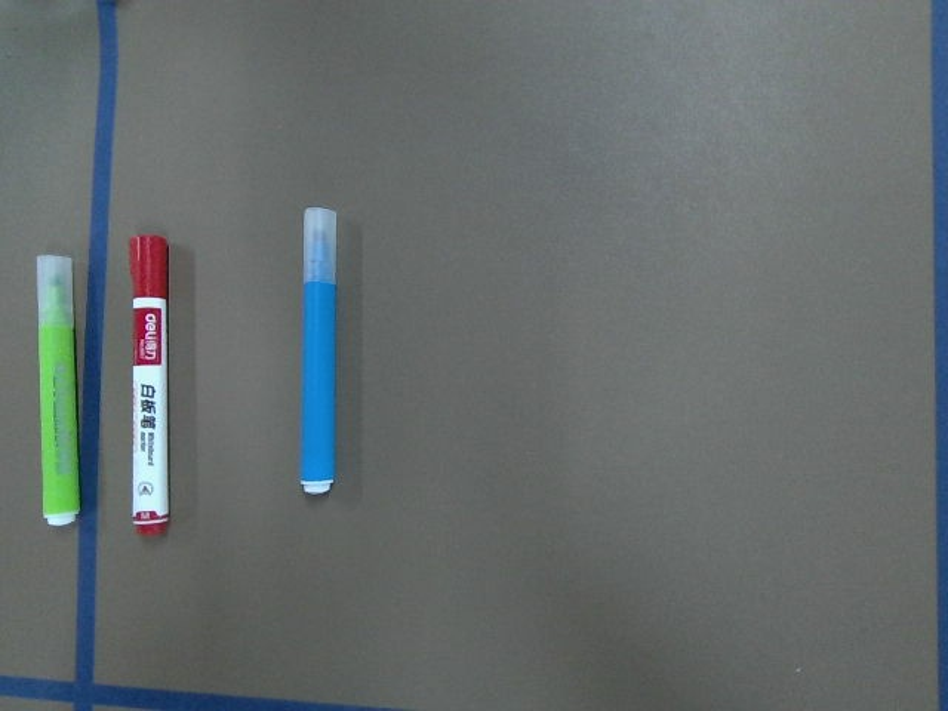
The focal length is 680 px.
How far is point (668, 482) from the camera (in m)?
0.305
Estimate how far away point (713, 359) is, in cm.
30.6
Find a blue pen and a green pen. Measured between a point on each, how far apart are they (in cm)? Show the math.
Blue pen: pixel (317, 448), depth ≈ 31.6 cm
Green pen: pixel (54, 270), depth ≈ 34.0 cm
Offset in the image plane ≈ 16.2 cm
Depth offset = 34.0 − 31.6 = 2.4 cm
Distance = √(offset in the image plane² + depth offset²) = √(16.2² + 2.4²) = 16.4 cm
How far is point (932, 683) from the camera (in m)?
0.286
